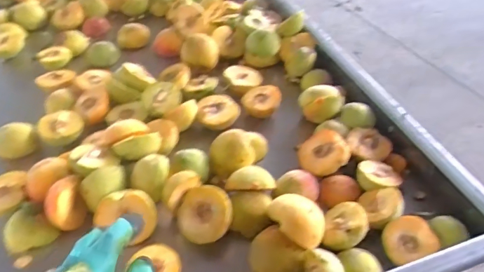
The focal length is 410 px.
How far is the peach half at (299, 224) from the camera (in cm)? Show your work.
Edge pixels: (273, 199), (323, 236)
Actual size ≈ 7.1 cm
Apparent size = √((323 − 273)² + (236 − 199)²) = 62 px
Depth = focal length × actual size / apparent size = 410 × 7.1 / 62 = 47.0 cm
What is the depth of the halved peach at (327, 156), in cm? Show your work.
Edge pixels: (302, 168), (343, 138)
Actual size ≈ 7.3 cm
Apparent size = √((343 − 302)² + (168 − 138)²) = 51 px
Depth = focal length × actual size / apparent size = 410 × 7.3 / 51 = 58.7 cm
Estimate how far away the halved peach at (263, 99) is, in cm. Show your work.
Edge pixels: (240, 100), (281, 100)
Actual size ≈ 6.6 cm
Apparent size = 281 − 240 = 41 px
Depth = focal length × actual size / apparent size = 410 × 6.6 / 41 = 66.0 cm
